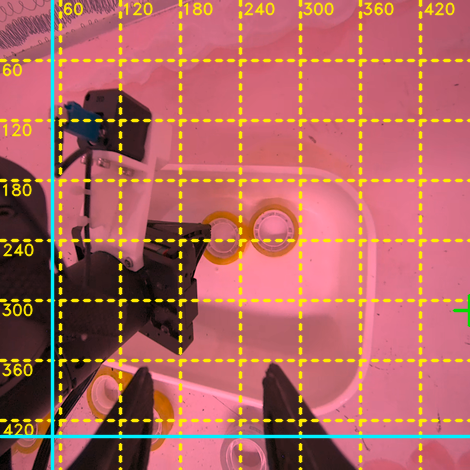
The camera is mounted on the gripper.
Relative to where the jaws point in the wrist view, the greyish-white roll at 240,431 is 7 in down.
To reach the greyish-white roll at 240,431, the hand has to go right.
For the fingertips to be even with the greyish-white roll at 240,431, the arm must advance 3 in.
